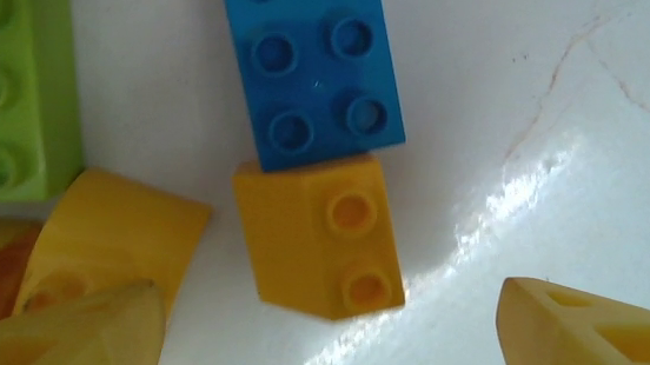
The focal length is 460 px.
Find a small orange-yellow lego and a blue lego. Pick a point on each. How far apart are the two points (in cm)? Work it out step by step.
Small orange-yellow lego: at (325, 238), depth ≈ 9.1 cm
Blue lego: at (307, 44), depth ≈ 9.5 cm
Gap across the image ≈ 3.9 cm
Depth gap = 9.5 - 9.1 = 0.4 cm
Distance = sqrt(gap across the image^2 + depth gap^2) = sqrt(3.9^2 + 0.4^2) = 3.9 cm
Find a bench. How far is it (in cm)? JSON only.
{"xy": [557, 14], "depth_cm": 11.9}
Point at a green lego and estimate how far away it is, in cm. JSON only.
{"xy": [4, 73], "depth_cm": 9.0}
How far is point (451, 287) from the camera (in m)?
0.126
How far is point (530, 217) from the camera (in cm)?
12.5
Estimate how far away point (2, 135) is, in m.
0.094
